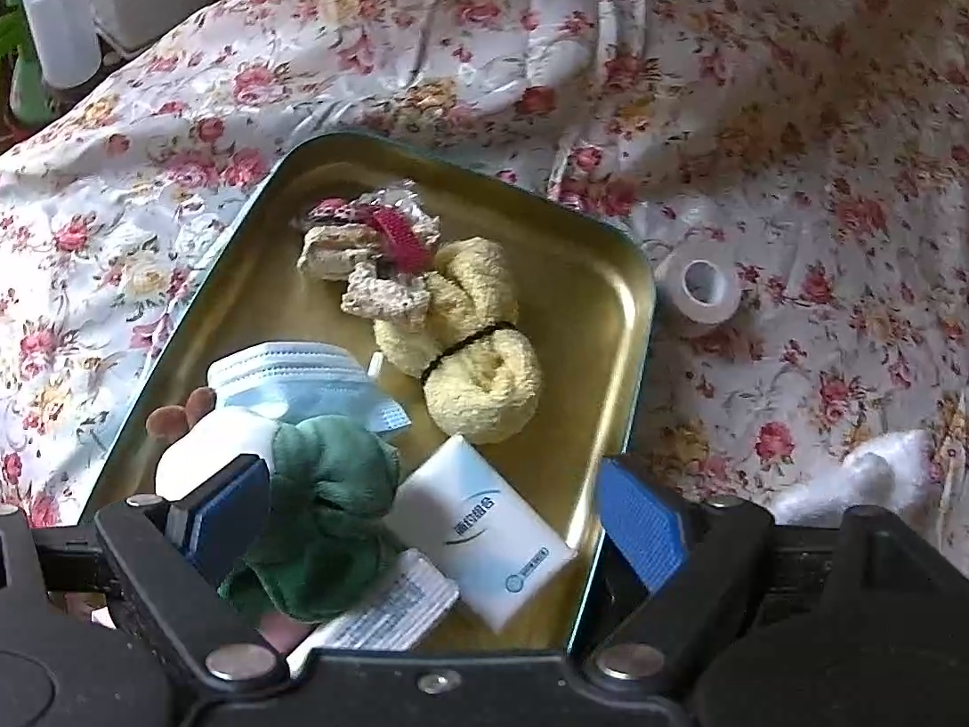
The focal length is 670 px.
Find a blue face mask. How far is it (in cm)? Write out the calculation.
Position in the image: (278, 379)
Edges: (209, 371), (383, 393)
Size in pixels = √((383 - 209)² + (393 - 371)²) = 175 px
Physical size ≈ 7.4 cm
Distance = focal length · physical size / size in pixels = 670 · 7.4 / 175 = 28.3 cm
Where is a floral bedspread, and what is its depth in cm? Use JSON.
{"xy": [876, 78], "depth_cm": 46.8}
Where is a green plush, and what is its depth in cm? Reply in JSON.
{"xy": [322, 548], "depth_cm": 21.0}
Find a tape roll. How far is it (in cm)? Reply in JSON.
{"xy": [698, 279], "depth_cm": 35.3}
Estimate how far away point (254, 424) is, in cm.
21.5
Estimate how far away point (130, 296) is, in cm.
31.0
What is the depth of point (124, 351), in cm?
29.7
